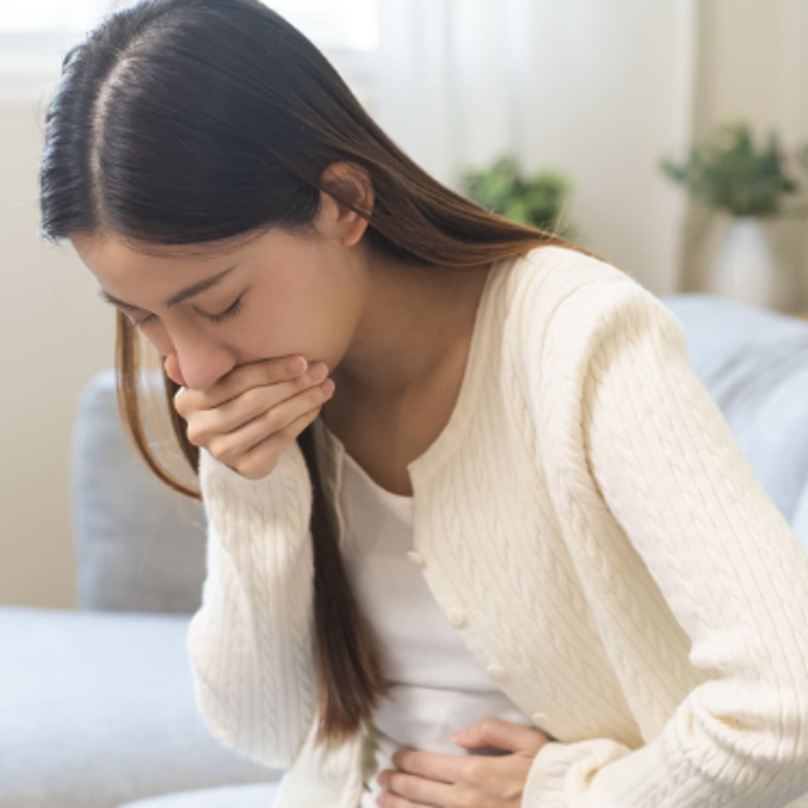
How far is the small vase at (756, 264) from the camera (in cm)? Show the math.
Edges: (755, 217), (755, 306)
Actual span ~ 16.0 cm
Span in pixels = 306 - 217 = 89 px
Focal length ~ 1410 px
Distance from the camera = focal length * actual span / span in pixels = 1410 * 16.0 / 89 = 253.5 cm
